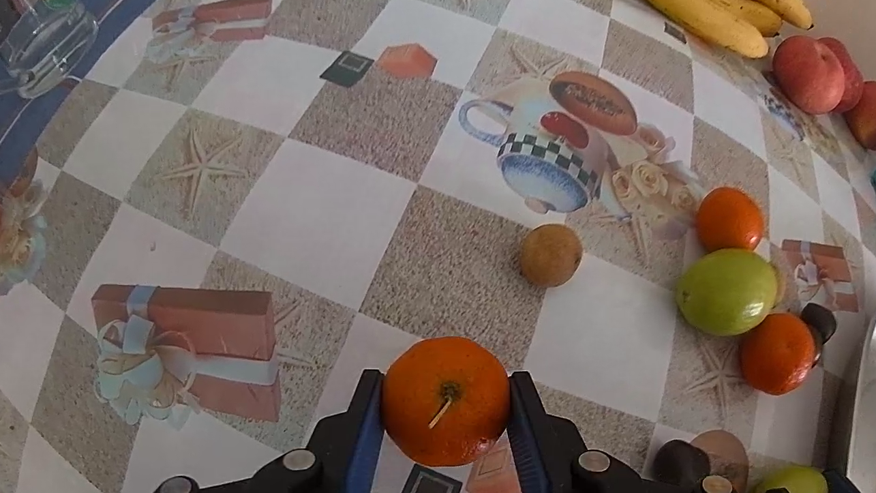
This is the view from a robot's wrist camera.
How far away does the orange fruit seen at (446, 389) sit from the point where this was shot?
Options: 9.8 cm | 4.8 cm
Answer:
9.8 cm
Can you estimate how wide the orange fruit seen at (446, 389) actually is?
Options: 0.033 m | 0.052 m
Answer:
0.033 m
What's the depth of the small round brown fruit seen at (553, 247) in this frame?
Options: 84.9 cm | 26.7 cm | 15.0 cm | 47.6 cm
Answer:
15.0 cm
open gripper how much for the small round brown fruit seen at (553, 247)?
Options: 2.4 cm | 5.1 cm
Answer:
2.4 cm
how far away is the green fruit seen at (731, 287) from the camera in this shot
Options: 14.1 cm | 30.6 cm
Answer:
14.1 cm
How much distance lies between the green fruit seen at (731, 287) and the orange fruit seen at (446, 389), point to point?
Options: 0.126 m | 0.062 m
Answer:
0.126 m
